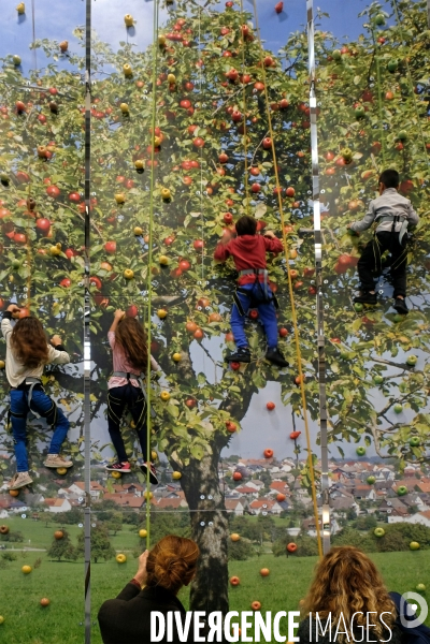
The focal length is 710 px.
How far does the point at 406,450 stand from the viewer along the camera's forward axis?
378cm

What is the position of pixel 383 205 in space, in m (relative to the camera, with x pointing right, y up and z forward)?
(0.90, 0.63, 3.78)

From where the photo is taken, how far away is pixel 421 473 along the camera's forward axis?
3.75 meters

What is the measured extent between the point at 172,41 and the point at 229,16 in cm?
37

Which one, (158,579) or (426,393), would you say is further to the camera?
(426,393)

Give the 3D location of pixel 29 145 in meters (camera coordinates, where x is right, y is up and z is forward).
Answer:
(-1.05, 1.00, 3.98)

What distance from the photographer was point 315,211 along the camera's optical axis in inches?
155

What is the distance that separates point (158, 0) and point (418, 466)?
3.03 metres

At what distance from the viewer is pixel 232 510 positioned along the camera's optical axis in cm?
369

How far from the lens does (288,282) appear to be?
3.90 m

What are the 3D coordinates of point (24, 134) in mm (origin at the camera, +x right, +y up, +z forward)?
(-1081, 1062, 3994)

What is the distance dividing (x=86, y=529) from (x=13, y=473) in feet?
1.59

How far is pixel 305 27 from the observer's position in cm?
414

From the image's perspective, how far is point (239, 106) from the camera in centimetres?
407

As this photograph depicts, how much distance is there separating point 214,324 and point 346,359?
74cm

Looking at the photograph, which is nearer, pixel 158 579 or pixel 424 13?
pixel 158 579

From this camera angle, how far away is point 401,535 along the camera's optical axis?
369cm

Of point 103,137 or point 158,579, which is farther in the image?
point 103,137

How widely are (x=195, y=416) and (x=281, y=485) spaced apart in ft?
1.90

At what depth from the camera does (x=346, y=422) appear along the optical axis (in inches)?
149

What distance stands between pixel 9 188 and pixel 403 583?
2978mm
